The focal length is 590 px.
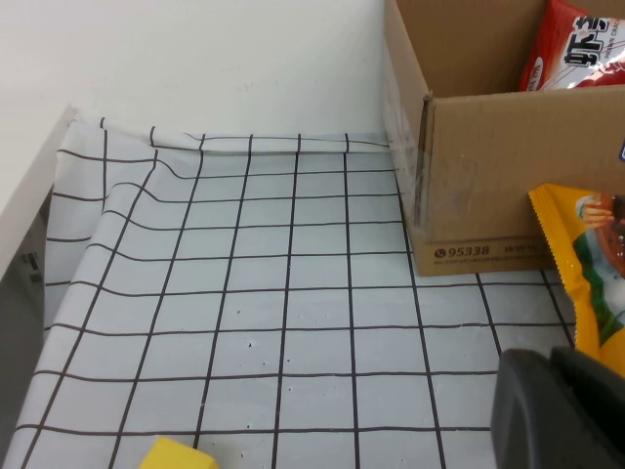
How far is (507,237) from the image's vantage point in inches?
16.99

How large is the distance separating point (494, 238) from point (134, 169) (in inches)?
14.01

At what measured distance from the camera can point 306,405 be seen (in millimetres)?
375

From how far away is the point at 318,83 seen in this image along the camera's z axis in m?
0.59

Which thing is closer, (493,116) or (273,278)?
(493,116)

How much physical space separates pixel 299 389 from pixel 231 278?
0.12m

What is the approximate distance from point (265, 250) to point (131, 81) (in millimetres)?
239

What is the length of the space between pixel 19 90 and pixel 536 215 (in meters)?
0.51

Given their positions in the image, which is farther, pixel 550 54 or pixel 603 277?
pixel 550 54

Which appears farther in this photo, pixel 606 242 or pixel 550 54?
pixel 550 54

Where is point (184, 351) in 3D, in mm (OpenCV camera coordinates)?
(-88, 77, 416)

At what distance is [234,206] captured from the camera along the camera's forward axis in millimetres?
543

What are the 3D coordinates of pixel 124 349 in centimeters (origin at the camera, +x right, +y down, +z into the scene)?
(-13.1, 7.6, 42.0)

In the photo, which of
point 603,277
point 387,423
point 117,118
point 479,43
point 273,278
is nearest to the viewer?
point 603,277

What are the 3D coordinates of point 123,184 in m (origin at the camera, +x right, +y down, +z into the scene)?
(-0.180, -0.056, 0.574)

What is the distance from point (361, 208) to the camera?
531 millimetres

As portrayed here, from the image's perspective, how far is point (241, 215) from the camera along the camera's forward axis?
21.02 inches

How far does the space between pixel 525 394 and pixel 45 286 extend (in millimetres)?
466

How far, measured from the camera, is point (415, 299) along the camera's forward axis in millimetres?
441

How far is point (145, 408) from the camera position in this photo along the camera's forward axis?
1.250 ft

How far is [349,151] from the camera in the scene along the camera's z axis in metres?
0.60

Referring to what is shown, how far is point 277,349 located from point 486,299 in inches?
6.22

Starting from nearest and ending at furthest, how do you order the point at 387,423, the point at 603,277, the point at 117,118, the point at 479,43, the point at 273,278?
the point at 603,277
the point at 387,423
the point at 273,278
the point at 479,43
the point at 117,118
